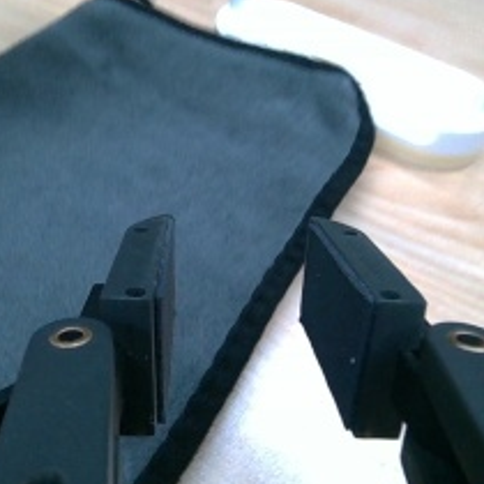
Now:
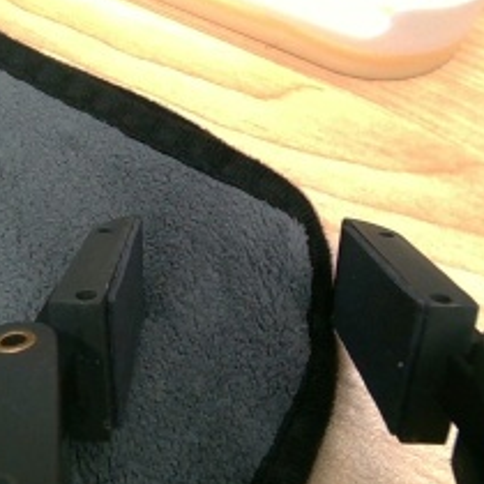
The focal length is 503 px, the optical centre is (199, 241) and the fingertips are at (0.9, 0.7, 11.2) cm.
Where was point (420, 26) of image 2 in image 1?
[453, 142]
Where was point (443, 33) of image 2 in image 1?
[466, 147]
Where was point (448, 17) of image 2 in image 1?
[469, 139]
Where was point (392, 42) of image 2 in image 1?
[437, 148]
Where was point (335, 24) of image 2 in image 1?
[405, 135]
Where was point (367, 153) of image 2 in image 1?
[419, 205]
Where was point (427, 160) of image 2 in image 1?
[453, 212]
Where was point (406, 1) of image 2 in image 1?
[446, 126]
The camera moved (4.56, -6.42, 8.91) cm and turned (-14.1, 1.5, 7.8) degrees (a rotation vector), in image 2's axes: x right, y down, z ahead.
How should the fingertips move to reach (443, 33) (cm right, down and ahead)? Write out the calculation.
Same point in image 1: (466, 147)
Lens distortion: small
Without the rotation = (466, 147) rotated by (14.1, -1.5, -7.8) degrees = (447, -26)
Shift in y = -26 - 33 = -59 px
Pixels from centre = -26 - 241 = -267 px
Depth = (focal length * move down - pixels from centre * move ahead) / shift = (503 * (-6.42) - (-267) * 8.91) / (-59) = (-3229.26 - (-2378.97)) / (-59) = -850.29 / (-59) = 14.4 cm
Right of the camera = (x - centre x) * depth / focal length = (443 - 199) * 14.4 / 503 = 7.0 cm
Down from the camera = (y - centre y) * depth / focal length = (33 - 241) * 14.4 / 503 = -6.0 cm
Offset = (right, down, depth) - fingertips = (7.0, -6.0, 14.4) - (0.9, 0.7, 11.2) = (6.1, -6.7, 3.2) cm
Between the fingers? no
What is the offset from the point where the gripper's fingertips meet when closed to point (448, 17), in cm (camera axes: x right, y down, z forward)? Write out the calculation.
Same point in image 1: (469, 139)
Lens distortion: small
Without the rotation = (469, 139) rotated by (14.1, -1.5, -7.8) degrees = (451, -36)
Shift in y = -36 - 17 = -53 px
Pixels from centre = -36 - 241 = -277 px
Depth = (focal length * move down - pixels from centre * move ahead) / shift = (503 * (-6.42) - (-277) * 8.91) / (-53) = (-3229.26 - (-2468.07)) / (-53) = -761.19 / (-53) = 14.4 cm
Right of the camera = (x - centre x) * depth / focal length = (448 - 199) * 14.4 / 503 = 7.1 cm
Down from the camera = (y - centre y) * depth / focal length = (17 - 241) * 14.4 / 503 = -6.4 cm
Offset = (right, down, depth) - fingertips = (7.1, -6.4, 14.4) - (0.9, 0.7, 11.2) = (6.2, -7.1, 3.2) cm
Between the fingers? no
